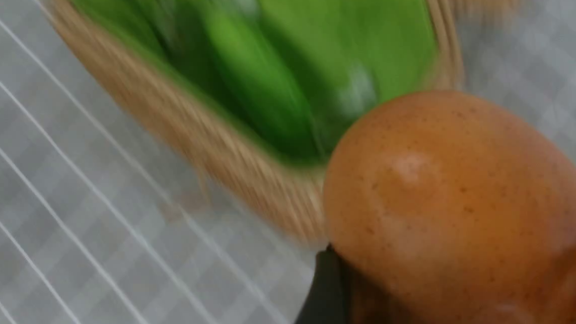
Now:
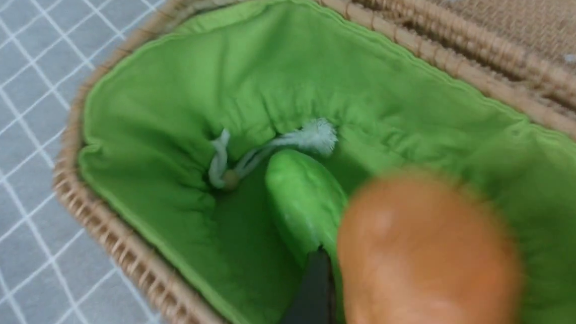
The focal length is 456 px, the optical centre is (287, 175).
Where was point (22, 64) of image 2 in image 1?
out of view
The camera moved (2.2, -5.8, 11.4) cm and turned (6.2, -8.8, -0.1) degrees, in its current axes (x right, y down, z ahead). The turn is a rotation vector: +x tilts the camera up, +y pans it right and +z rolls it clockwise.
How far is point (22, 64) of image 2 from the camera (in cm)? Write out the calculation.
Same point in image 1: out of view, so can't triangulate
Depth by eye: about 50.8 cm
